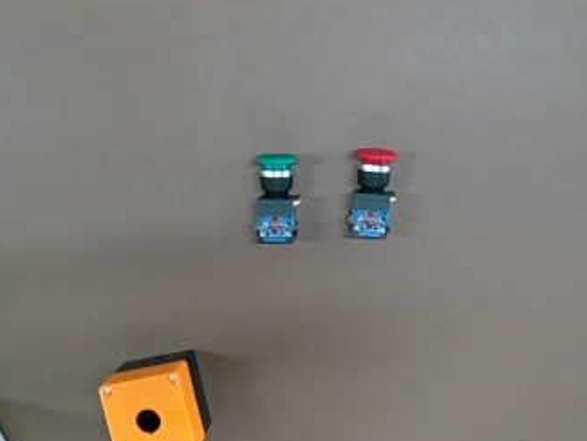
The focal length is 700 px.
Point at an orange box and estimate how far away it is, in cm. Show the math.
Pixel: (154, 405)
Edges: (108, 419), (205, 400)
Apparent size = sqrt((205 - 108)^2 + (419 - 400)^2) = 99 px
Physical size ≈ 8.7 cm
Depth = focal length * physical size / apparent size = 700 * 8.7 / 99 = 61.5 cm
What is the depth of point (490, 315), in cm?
66.5
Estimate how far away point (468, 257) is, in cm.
65.8
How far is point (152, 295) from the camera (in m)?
0.661
